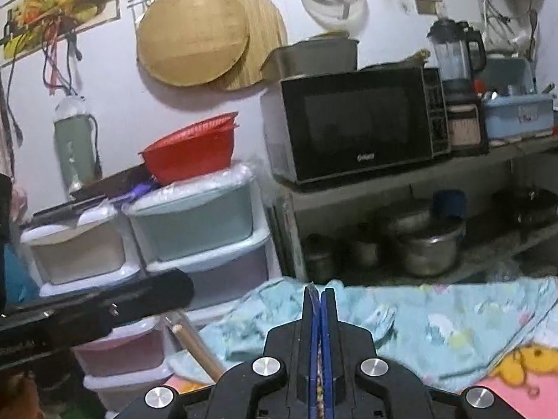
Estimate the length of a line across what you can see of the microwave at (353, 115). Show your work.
Physical span ≈ 25.9 cm
Endpoints: (348, 72), (361, 173)
Apparent span = √((361 - 348)² + (173 - 72)²) = 102 px
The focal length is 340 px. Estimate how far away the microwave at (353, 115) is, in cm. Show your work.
Distance from the camera = focal length · physical span / apparent span = 340 · 25.9 / 102 = 86.3 cm
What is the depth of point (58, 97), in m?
0.881
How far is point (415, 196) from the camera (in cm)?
133.1
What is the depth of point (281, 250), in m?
1.004
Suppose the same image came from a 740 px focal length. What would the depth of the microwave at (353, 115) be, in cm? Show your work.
Distance from the camera = focal length · physical span / apparent span = 740 · 25.9 / 102 = 187.9 cm
